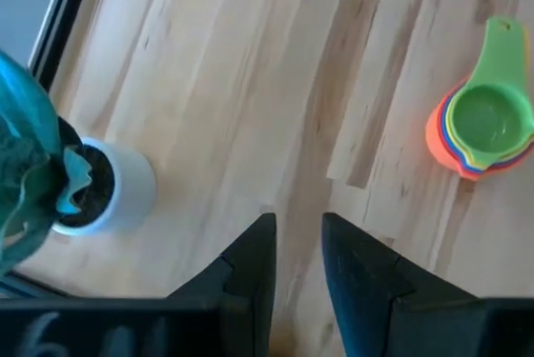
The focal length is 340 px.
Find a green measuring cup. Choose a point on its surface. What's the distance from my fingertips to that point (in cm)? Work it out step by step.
Where the fingertips would meet: pixel (302, 230), depth ≈ 11.0 cm
Green measuring cup: pixel (494, 124), depth ≈ 30.6 cm
Forward = object depth - fingertip depth = 30.6 - 11.0 = 19.6 cm
Right of the fingertips ≈ 19.2 cm
Down from the fingertips ≈ -6.0 cm
Distance = √(forward² + right² + down²) = √(19.6² + 19.2² + (-6.0)²) = 28.1 cm
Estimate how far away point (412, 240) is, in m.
0.350
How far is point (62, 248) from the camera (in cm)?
40.7
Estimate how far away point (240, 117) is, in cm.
39.1
